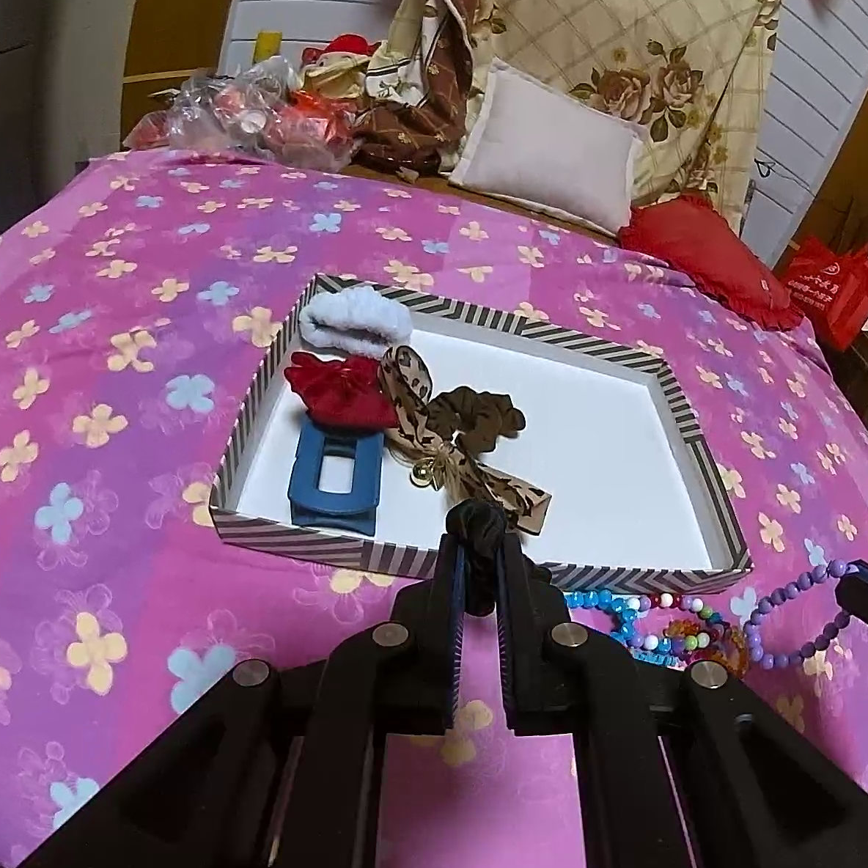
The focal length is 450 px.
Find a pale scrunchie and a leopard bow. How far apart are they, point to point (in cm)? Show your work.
Pale scrunchie: at (357, 320), depth ≈ 30.2 cm
Leopard bow: at (443, 432), depth ≈ 28.2 cm
Offset in the image plane ≈ 10.1 cm
Depth offset = 30.2 − 28.2 = 2.0 cm
Straight-line distance = √(offset in the image plane² + depth offset²) = √(10.1² + 2.0²) = 10.3 cm
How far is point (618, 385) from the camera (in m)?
0.41
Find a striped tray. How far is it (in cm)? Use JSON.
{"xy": [556, 343], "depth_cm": 39.6}
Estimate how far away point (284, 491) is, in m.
0.24
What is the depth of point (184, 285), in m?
0.34
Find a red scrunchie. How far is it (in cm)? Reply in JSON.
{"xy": [341, 393], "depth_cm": 24.4}
